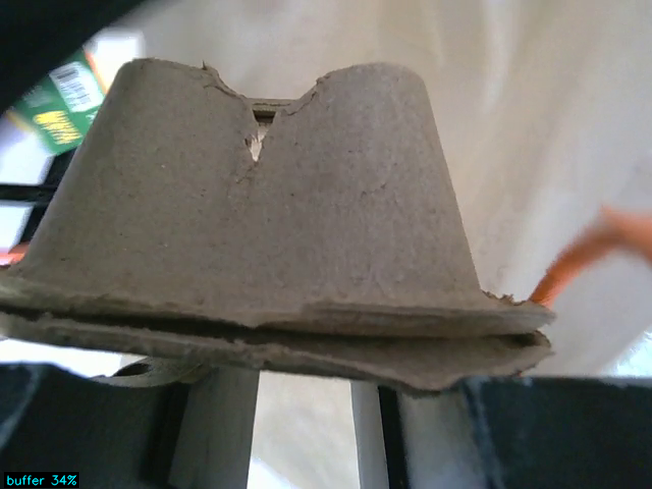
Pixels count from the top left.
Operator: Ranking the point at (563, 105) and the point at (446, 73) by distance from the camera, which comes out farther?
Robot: the point at (446, 73)
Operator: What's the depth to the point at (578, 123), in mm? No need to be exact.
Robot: 313mm
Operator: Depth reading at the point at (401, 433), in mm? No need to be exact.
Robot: 31mm
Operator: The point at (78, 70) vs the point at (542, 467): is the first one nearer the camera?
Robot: no
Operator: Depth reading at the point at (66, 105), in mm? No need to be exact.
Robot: 324mm
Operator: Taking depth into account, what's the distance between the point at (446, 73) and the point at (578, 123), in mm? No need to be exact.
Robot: 120mm
